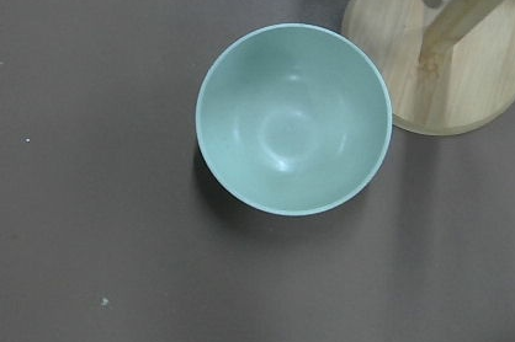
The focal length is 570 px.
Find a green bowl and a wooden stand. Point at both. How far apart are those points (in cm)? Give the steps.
Green bowl: at (295, 110), depth ~ 43.8 cm
Wooden stand: at (454, 60), depth ~ 44.4 cm
Difference across the image ~ 13.0 cm
Depth difference = 44.4 - 43.8 = 0.6 cm
Distance = sqrt(difference across the image**2 + depth difference**2) = sqrt(13.0**2 + 0.6**2) = 13.0 cm
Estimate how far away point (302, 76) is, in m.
0.433
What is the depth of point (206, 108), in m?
0.397
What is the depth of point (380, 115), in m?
0.397
